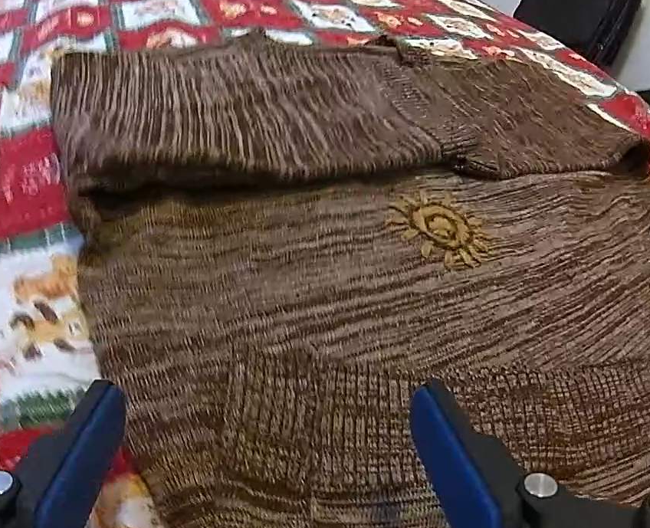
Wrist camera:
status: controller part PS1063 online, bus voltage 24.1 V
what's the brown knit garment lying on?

a patterned red and white cloth

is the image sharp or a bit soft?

a bit soft and grainy

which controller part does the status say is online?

PS1063

What's the camera's distance to the small sun emblem @ (441, 234)? [centimetres]

22.5

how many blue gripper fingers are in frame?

There are two blue gripper fingers.

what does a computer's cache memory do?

It keeps frequently used data close to the processor so it can be read faster.

